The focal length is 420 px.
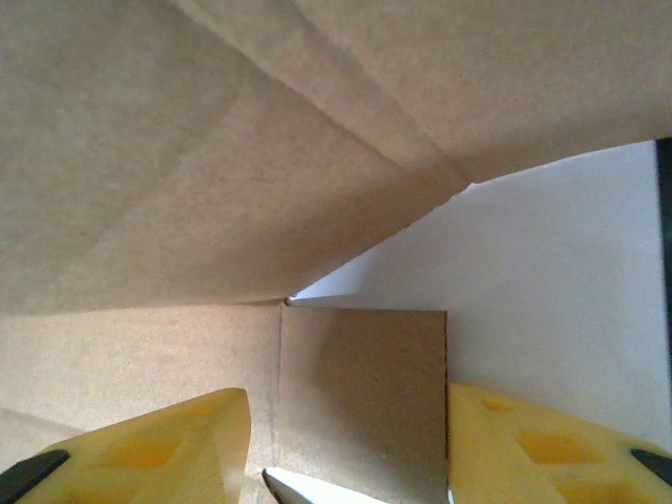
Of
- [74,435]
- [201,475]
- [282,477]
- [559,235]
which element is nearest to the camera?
[201,475]

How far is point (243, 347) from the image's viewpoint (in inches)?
4.97

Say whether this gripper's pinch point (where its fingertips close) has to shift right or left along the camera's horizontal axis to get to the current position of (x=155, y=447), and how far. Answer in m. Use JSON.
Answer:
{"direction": "left", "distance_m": 0.033}

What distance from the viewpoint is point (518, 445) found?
65 millimetres

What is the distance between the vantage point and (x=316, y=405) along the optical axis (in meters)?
0.112

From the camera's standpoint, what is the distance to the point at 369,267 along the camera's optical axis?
0.109 m

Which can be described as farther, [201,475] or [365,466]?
[365,466]

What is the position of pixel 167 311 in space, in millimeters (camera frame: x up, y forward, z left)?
(-19, 144, 59)

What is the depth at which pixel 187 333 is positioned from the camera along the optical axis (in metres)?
0.138

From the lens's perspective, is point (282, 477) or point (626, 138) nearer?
point (626, 138)

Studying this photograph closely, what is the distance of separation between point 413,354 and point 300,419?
38 mm

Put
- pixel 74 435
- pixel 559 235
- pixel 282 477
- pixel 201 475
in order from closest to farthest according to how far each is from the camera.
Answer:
pixel 201 475, pixel 559 235, pixel 282 477, pixel 74 435

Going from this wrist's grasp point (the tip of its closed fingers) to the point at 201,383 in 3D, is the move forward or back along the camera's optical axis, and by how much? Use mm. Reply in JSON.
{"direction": "forward", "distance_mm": 40}

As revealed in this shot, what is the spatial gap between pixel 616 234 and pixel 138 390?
6.02 inches

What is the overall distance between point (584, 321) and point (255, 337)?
85mm

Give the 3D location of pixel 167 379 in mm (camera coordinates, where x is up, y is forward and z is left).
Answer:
(-42, 141, 58)

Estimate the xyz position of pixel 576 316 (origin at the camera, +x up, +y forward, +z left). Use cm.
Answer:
(-1.2, 8.5, -5.0)

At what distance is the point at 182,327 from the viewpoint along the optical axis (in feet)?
0.459

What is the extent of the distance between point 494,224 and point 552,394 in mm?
38

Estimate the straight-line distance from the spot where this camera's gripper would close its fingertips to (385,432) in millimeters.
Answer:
16

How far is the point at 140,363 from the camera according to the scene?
0.149 metres

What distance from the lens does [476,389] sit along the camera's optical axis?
86mm

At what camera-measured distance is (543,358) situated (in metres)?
0.087

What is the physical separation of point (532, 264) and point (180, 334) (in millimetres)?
111

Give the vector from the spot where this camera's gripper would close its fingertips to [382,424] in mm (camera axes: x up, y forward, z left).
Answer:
(-7, 9, -10)

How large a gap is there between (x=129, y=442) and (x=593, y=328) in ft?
0.295

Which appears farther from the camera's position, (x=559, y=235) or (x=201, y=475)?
(x=559, y=235)
